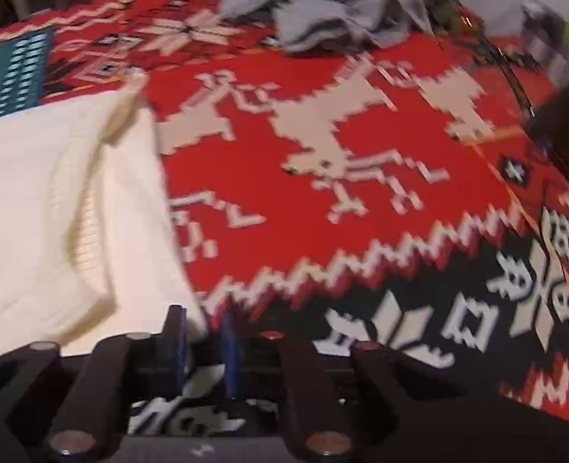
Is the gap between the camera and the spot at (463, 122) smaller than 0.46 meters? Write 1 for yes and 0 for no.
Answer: 1
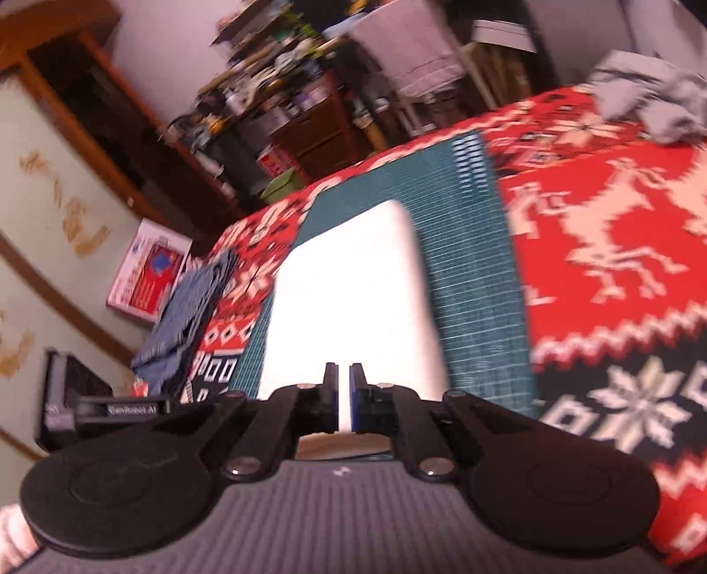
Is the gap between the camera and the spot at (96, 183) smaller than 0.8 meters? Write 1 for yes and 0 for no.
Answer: 0
